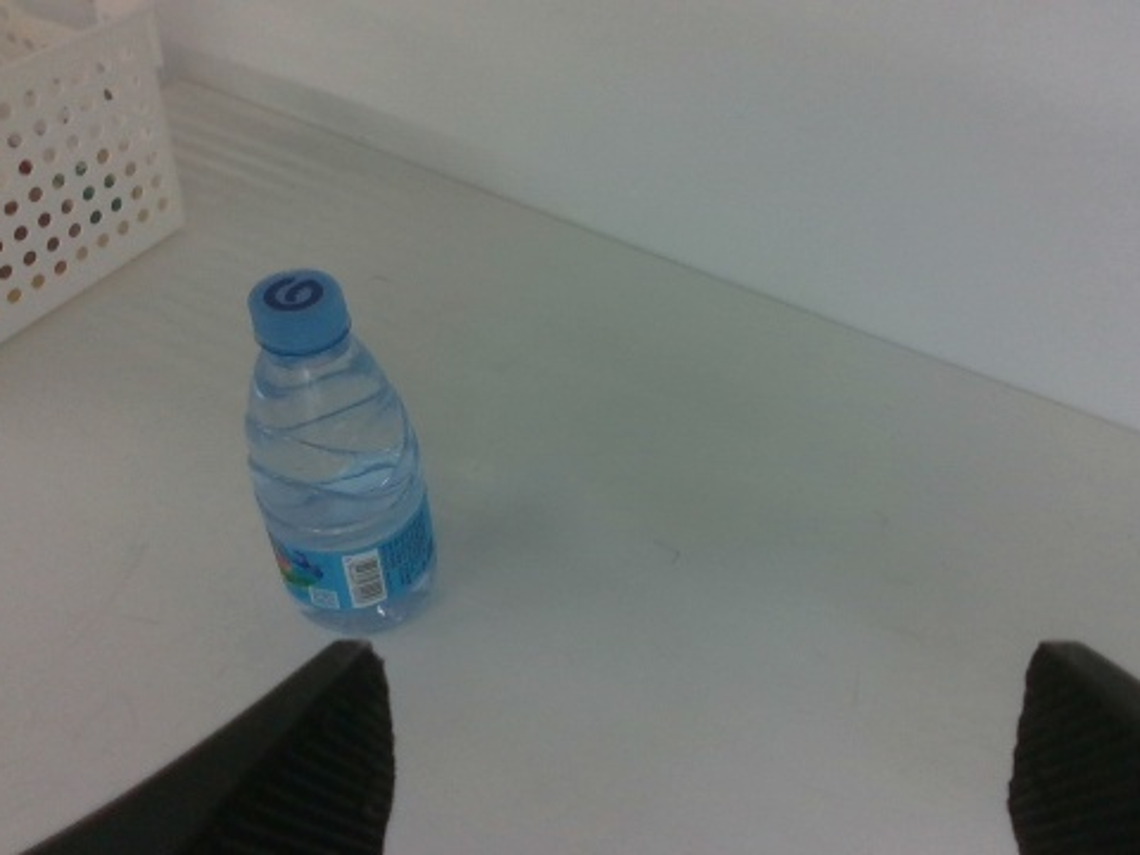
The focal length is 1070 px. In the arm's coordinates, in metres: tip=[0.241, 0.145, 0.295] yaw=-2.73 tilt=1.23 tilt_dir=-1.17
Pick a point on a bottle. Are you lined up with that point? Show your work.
Bottle: at (338, 464)
Where the gripper would land if it went straight down: below the picture
Gap right in the picture ≈ -0.117 m
Gap up in the picture ≈ 0.225 m
Picture right, in the arm's axes = (cos(yaw), sin(yaw)) = (cos(-2.73), sin(-2.73)) = (-0.916, -0.400)
Picture up, in the arm's axes = (-sin(yaw), cos(yaw)) = (0.400, -0.916)
Move = gap right × picture right + gap up × picture up = -0.117 × (-0.916, -0.400) + 0.225 × (0.400, -0.916) = (0.197, -0.159) m
Target = tip + move = (0.241, 0.145) + (0.197, -0.159) = (0.438, -0.014) m
Length of the move = √(0.197² + (-0.159)²) = 0.253 m
Lined up (within 0.02 m)? 0.253 ≥ 0.02, so no
